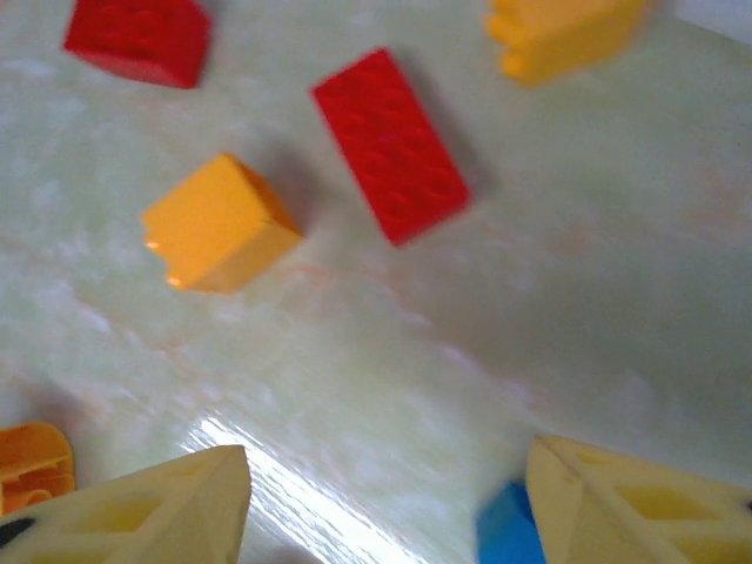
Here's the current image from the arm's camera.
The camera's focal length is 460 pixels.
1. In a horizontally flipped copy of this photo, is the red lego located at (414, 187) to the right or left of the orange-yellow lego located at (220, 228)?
left
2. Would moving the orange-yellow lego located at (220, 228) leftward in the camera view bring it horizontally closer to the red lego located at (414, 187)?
no
